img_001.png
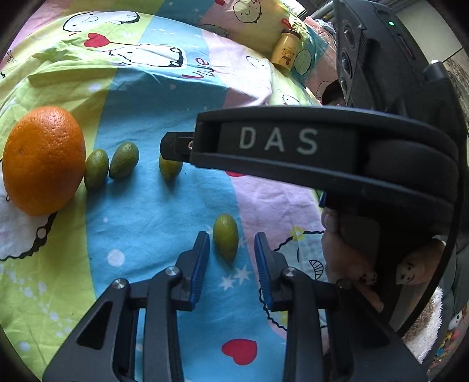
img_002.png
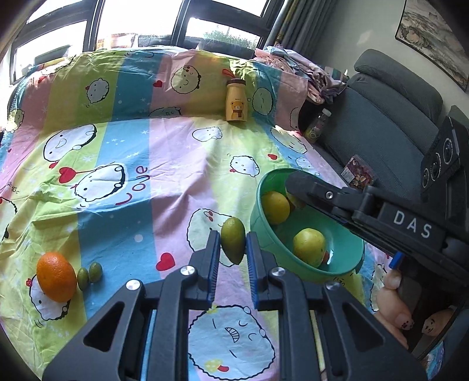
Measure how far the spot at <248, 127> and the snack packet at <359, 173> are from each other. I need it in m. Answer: about 0.417m
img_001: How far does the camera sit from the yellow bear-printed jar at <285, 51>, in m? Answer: about 0.380m
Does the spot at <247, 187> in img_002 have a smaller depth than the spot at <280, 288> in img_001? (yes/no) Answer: no
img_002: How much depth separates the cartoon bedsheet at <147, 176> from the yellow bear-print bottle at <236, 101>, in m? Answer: about 0.201m
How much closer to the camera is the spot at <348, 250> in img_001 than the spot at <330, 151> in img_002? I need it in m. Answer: 0.612m
